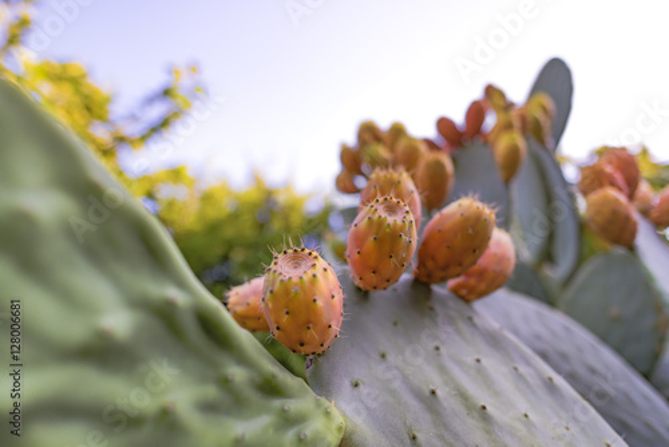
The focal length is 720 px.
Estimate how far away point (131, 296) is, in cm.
41.8
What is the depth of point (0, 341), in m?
0.384
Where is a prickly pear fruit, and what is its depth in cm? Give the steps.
Pixel: (303, 300)
Edge pixels: (292, 248), (312, 353)
Size in pixels = sqrt((312 - 292)^2 + (353 - 248)^2) = 107 px
Physical size: about 6.8 cm
Depth = focal length * physical size / size in pixels = 720 * 6.8 / 107 = 45.8 cm
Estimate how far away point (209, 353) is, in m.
0.436
